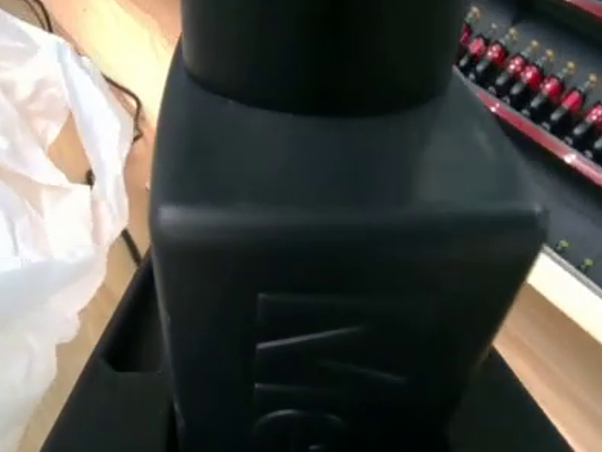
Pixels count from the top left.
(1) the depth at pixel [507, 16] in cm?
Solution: 193.4
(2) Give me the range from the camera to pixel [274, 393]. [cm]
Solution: 6.2
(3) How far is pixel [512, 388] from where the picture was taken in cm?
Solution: 8.2
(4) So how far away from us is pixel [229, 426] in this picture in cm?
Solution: 6.6
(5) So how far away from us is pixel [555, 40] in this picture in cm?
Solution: 184.3
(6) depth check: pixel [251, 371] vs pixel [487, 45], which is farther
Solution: pixel [487, 45]
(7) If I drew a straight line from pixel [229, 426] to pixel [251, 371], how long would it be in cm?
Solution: 1.3
